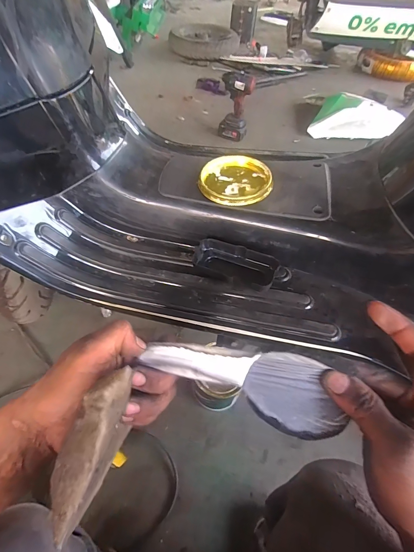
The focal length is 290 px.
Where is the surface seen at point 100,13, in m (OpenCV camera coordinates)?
(-0.517, -1.269, 1.401)

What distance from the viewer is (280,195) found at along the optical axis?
0.391 metres

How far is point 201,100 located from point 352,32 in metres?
0.703

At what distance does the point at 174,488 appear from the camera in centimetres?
54.9

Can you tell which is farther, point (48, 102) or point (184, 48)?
point (184, 48)

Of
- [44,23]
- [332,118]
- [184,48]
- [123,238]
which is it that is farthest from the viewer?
[184,48]

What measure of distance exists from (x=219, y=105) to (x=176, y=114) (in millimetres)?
228

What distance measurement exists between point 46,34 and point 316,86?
177.7 centimetres

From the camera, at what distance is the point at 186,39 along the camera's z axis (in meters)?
1.740

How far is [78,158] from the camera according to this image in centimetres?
37.6

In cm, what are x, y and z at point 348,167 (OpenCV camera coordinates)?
(20.2, -15.6, 41.4)

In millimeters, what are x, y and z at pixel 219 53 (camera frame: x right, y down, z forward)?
(78, -1373, 1789)

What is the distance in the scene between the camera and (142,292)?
38.4cm

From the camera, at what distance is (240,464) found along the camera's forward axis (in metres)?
0.569

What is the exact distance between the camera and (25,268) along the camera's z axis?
0.350 meters

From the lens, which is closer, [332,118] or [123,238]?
[123,238]

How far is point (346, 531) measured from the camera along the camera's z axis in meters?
0.230

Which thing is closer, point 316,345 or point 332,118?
point 316,345

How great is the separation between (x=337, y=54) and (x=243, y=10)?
0.698m

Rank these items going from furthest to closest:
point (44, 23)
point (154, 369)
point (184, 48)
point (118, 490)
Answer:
point (184, 48), point (118, 490), point (44, 23), point (154, 369)

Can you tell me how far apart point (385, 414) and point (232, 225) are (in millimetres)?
279

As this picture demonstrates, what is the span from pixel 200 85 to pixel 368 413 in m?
1.765

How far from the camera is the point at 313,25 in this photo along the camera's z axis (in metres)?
1.173
